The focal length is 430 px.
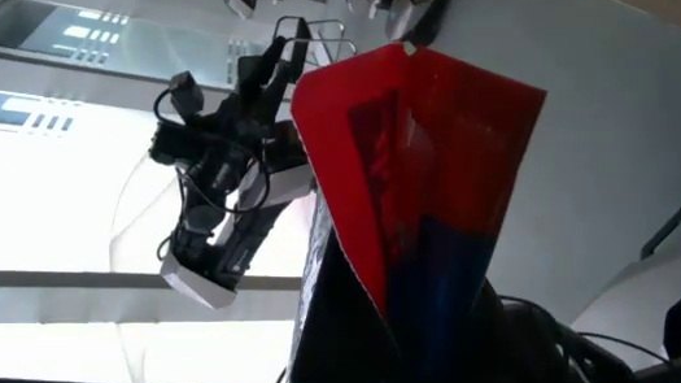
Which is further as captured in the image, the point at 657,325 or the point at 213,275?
the point at 657,325

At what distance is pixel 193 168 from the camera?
57.1cm

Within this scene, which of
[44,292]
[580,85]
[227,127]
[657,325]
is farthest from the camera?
[44,292]

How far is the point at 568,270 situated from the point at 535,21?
917 mm

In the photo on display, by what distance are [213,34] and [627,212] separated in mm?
3720

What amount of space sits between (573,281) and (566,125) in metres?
0.503

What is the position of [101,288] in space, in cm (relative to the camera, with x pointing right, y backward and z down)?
(-109.4, -195.4, 44.6)

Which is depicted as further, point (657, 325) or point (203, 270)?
point (657, 325)

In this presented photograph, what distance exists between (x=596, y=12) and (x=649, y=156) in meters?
0.514

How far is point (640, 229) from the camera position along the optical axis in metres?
1.126

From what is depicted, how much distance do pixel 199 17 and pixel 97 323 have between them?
287.2cm

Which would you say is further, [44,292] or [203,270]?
[44,292]

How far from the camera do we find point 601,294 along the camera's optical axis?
1.051 m

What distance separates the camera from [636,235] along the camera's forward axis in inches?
44.72

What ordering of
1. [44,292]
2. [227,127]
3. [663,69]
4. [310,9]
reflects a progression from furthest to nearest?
[310,9] > [44,292] > [663,69] > [227,127]

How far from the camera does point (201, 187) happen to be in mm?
581

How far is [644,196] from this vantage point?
112.6 centimetres

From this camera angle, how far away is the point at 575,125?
135.4cm

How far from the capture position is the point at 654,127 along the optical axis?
3.664ft

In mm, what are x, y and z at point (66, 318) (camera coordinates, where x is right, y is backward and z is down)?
(-1257, -1954, 584)

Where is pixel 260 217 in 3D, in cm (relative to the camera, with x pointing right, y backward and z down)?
(-11.5, -61.4, 3.7)

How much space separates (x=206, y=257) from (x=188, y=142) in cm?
18.7

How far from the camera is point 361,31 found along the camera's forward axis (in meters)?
3.248
